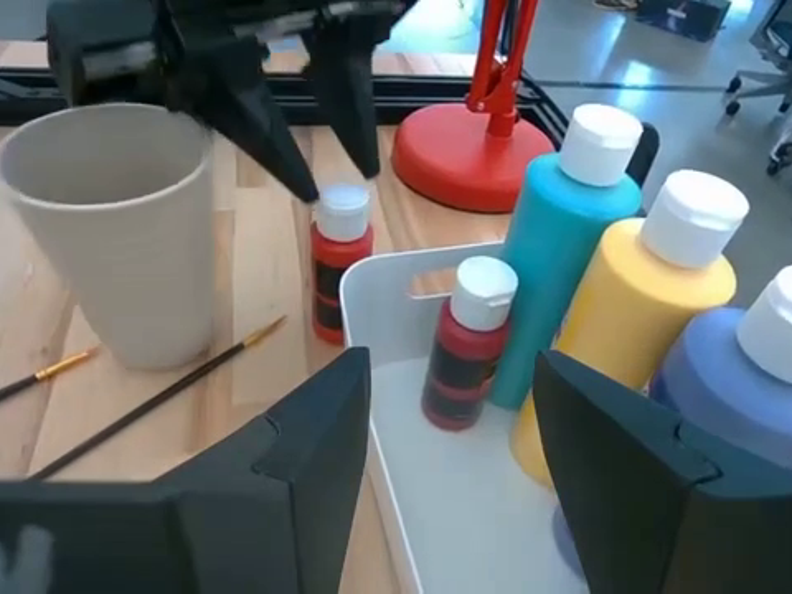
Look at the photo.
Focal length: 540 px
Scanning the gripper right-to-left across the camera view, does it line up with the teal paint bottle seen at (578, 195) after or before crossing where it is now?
before
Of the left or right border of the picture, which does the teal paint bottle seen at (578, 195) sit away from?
left
